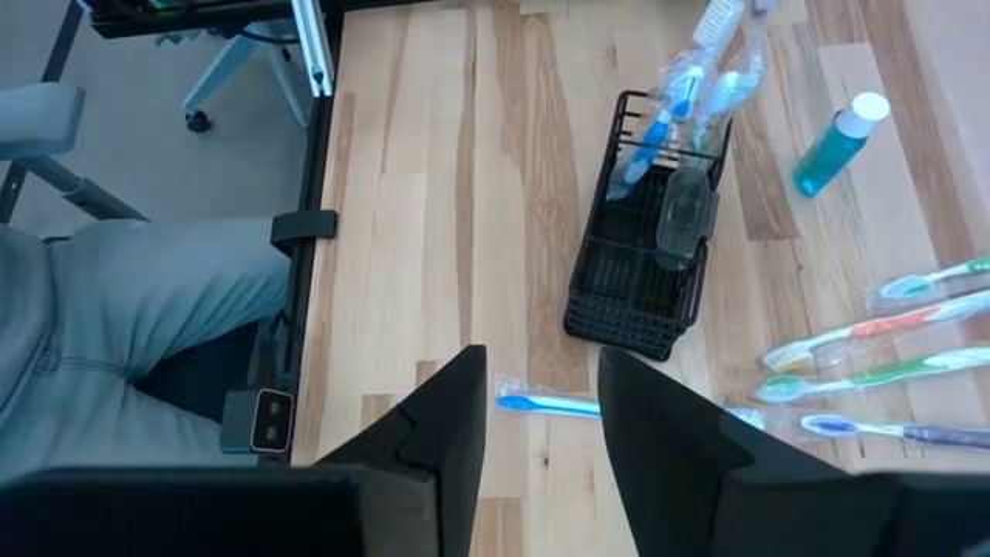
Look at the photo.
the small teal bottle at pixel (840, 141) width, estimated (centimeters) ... 2.6
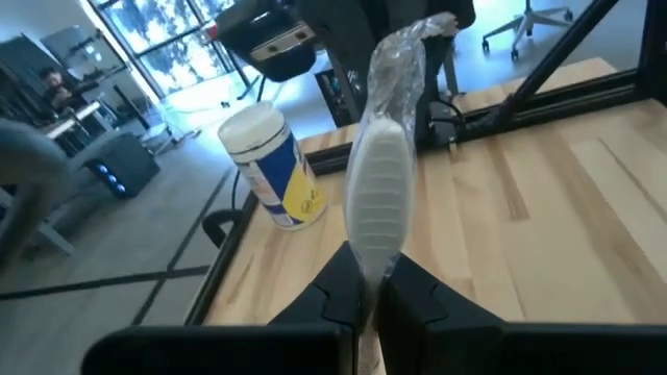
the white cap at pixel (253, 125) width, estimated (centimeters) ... 9.9
